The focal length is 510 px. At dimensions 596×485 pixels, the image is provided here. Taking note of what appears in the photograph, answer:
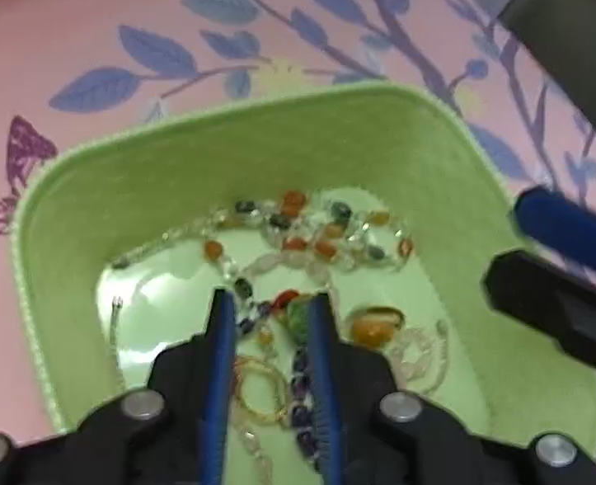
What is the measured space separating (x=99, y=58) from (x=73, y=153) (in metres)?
0.106

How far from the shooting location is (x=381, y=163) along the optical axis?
0.704ft

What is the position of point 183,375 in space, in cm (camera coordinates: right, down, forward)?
(-2.0, 2.4, 8.9)

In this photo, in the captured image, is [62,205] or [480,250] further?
[480,250]

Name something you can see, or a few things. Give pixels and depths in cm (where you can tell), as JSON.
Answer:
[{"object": "gold chain bracelet", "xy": [261, 396]}, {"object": "multicolored bead necklace", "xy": [303, 237]}, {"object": "amber ring", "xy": [373, 324]}, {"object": "light green felt tray", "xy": [64, 247], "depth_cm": 14.9}]

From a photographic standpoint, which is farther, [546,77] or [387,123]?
[546,77]

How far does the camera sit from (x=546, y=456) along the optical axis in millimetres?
67

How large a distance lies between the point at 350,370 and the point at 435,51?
0.865 feet

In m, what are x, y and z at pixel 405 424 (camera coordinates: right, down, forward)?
(0.017, 0.029, 0.075)

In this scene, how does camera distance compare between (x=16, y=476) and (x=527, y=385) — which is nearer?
(x=16, y=476)

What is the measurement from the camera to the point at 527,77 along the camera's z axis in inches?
12.61

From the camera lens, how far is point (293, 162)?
194 millimetres

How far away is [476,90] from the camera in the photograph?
0.294 meters

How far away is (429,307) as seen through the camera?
214 millimetres

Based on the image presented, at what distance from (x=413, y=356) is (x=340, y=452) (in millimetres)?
131

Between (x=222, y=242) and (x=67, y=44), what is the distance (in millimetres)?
128

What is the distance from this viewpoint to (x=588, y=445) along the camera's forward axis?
0.509 ft

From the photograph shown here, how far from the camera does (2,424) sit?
148mm
